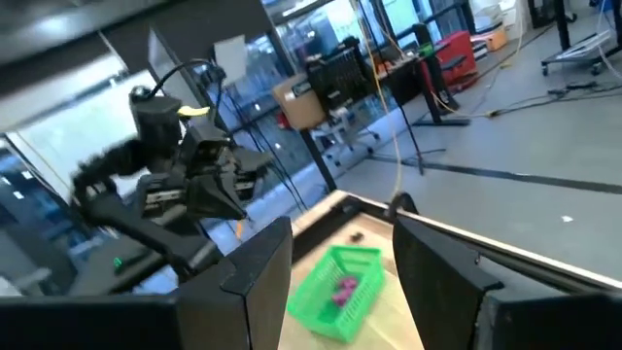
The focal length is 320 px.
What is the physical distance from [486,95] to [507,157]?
1483mm

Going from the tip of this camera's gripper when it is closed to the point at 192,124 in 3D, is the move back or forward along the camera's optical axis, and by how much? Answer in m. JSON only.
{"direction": "forward", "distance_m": 0.334}

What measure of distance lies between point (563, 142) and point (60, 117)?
12.711 feet

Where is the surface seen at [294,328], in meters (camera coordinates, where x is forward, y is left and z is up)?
(0.523, 0.037, -0.256)

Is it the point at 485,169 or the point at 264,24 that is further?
the point at 264,24

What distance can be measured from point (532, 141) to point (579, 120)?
349 millimetres

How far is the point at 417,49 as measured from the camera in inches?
119.32

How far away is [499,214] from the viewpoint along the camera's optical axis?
1.777 meters

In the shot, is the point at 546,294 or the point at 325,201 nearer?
the point at 546,294

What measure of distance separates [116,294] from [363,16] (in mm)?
3905

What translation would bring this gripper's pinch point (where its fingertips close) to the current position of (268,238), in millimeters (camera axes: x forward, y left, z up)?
(-24, 24, 1)

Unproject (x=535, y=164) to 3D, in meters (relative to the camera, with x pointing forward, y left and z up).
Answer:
(2.002, -1.406, 0.063)

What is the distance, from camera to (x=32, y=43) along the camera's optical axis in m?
2.622

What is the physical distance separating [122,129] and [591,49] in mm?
4252

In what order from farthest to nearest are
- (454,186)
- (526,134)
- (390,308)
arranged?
(526,134) > (454,186) > (390,308)

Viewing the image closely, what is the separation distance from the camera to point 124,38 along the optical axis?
2927 millimetres

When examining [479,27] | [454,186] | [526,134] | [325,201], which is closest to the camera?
[325,201]

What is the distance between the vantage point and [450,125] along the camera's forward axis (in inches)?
125.04

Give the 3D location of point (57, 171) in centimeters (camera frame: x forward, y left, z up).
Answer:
(264.3, 220.5, 2.6)

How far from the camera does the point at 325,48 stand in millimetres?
3887

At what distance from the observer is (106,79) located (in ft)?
9.415

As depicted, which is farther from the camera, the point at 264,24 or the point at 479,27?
the point at 479,27

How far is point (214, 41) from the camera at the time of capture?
10.683 ft

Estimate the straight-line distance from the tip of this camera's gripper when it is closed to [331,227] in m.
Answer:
0.633

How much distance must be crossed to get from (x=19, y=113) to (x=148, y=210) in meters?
3.290

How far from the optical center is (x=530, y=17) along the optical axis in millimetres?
4545

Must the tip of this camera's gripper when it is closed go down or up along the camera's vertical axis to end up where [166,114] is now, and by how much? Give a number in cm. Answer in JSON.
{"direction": "up", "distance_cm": 10.2}
